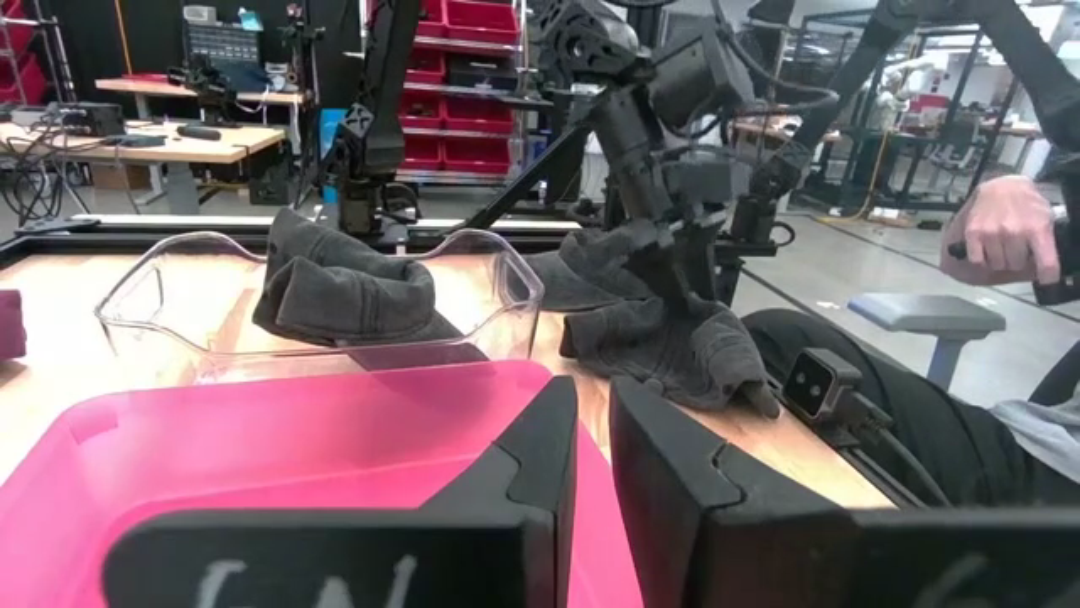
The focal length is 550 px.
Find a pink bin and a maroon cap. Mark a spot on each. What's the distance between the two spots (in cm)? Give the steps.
Pink bin: pixel (358, 439), depth ~ 31.9 cm
Maroon cap: pixel (12, 335), depth ~ 41.3 cm
Offset in the image plane ~ 30.2 cm
Depth offset = 41.3 - 31.9 = 9.4 cm
Total distance = sqrt(offset in the image plane**2 + depth offset**2) = sqrt(30.2**2 + 9.4**2) = 31.6 cm
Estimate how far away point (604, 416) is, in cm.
42.8
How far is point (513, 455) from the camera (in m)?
0.072
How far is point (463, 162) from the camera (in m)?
3.790
